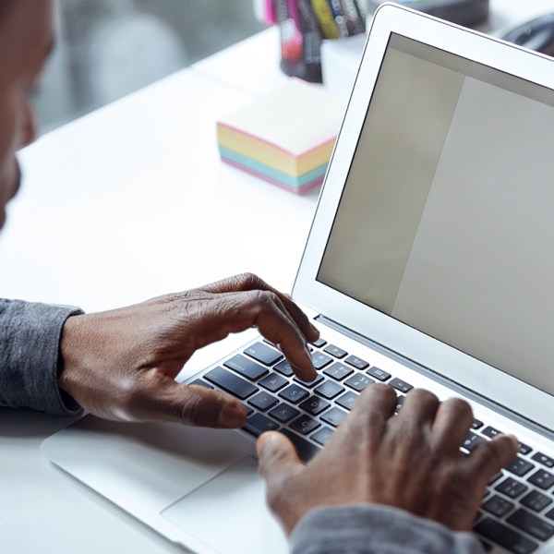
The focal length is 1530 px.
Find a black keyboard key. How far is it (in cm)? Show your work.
Position in the image: (231, 383)
Opposite edges: (206, 373), (257, 391)
Size in pixels = √((257 - 206)² + (391 - 373)²) = 54 px
Real size ≈ 3.5 cm
Distance from the camera = focal length · real size / size in pixels = 1530 · 3.5 / 54 = 99.2 cm
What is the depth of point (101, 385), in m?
0.969
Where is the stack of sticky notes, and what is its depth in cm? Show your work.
Position in the image: (283, 136)
Opposite edges: (221, 155), (342, 117)
Size in pixels = √((342 - 221)² + (155 - 117)²) = 127 px
Real size ≈ 10.5 cm
Distance from the camera = focal length · real size / size in pixels = 1530 · 10.5 / 127 = 126.5 cm
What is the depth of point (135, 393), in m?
0.953
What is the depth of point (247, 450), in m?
0.952
